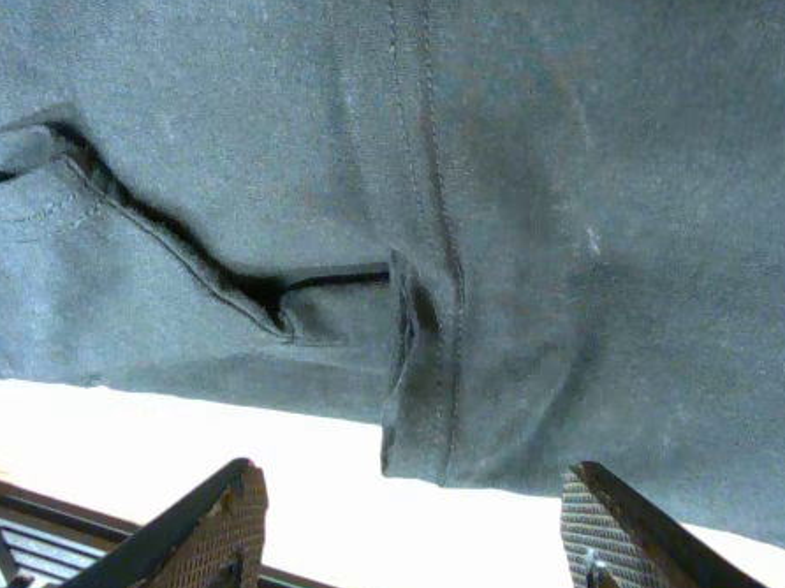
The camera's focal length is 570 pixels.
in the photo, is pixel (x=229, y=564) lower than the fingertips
Yes.
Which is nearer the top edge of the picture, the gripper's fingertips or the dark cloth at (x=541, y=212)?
The dark cloth at (x=541, y=212) is nearer the top of the picture than the gripper's fingertips.
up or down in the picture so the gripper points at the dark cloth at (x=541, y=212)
Up, in the image.
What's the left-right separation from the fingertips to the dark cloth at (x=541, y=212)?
I'd say 3.2cm right.
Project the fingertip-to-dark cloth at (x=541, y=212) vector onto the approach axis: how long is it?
About 6.4cm.
